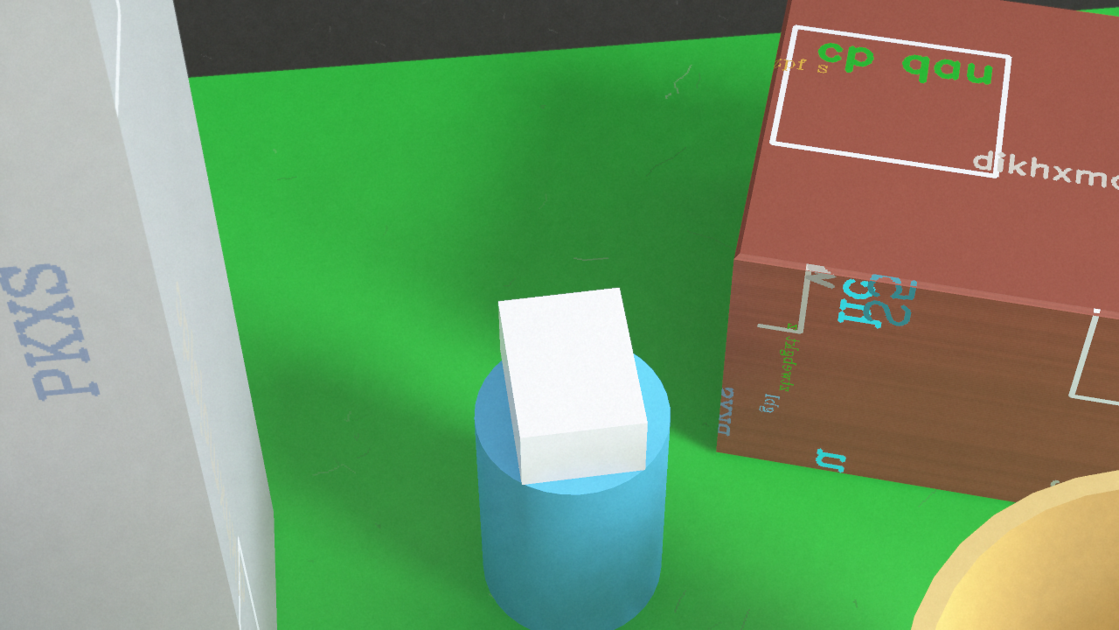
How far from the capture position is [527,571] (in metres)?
0.349

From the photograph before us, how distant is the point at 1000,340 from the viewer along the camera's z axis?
0.345m

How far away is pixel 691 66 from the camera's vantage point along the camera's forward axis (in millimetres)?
448

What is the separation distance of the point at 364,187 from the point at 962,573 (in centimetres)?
18.5

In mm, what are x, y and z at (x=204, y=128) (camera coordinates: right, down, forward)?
(-73, -38, 437)

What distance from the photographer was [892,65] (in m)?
0.369

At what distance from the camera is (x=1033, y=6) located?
37.9cm

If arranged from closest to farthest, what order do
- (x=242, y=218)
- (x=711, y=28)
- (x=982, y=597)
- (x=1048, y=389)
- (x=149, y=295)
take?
1. (x=149, y=295)
2. (x=982, y=597)
3. (x=1048, y=389)
4. (x=242, y=218)
5. (x=711, y=28)

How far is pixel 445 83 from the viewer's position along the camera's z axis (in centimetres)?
44.5

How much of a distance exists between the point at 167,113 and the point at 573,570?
117 mm

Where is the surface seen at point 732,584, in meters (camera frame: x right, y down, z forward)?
(0.030, 0.047, 0.369)

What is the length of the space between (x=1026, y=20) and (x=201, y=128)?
0.168 meters

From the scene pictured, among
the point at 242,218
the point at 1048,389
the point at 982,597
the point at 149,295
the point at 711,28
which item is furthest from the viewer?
the point at 711,28

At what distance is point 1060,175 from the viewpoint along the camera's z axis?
0.353m

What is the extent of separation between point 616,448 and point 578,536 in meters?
0.020

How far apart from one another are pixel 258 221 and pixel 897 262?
139mm

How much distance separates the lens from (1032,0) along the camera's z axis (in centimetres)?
71.0

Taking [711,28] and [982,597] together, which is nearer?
[982,597]

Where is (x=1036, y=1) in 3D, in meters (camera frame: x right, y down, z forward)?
(0.159, -0.105, 0.710)

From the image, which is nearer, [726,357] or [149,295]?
[149,295]

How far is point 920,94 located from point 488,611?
0.379 ft

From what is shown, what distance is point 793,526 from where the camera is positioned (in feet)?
1.234
